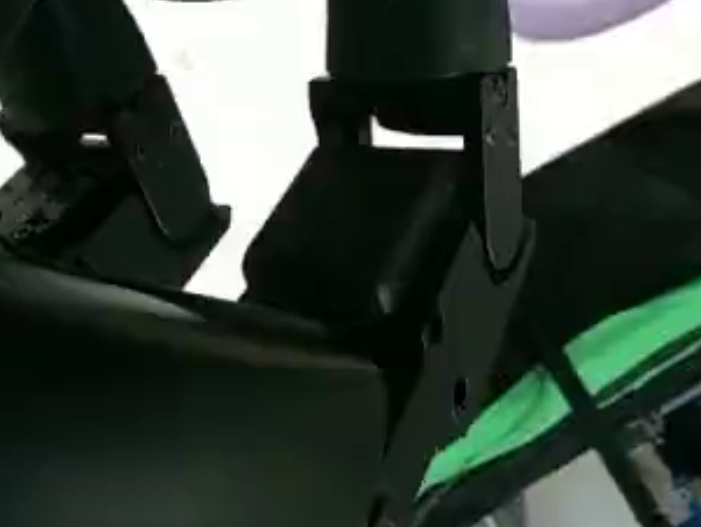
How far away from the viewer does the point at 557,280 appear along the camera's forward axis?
909 millimetres

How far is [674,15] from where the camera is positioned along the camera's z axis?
512mm

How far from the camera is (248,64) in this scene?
34.8 cm

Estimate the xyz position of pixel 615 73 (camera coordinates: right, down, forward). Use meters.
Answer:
(0.164, -0.117, 0.547)

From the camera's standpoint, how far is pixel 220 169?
408mm

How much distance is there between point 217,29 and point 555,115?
0.29 meters

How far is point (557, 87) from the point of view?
52.2 cm

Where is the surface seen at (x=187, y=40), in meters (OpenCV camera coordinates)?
(-0.057, -0.079, 0.319)

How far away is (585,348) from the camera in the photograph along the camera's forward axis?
910mm

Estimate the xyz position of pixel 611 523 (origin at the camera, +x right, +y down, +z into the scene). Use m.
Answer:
(0.557, 0.550, 1.986)

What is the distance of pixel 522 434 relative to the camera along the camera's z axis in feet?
3.18

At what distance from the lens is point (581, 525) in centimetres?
199.5

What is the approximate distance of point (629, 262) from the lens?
91.1cm
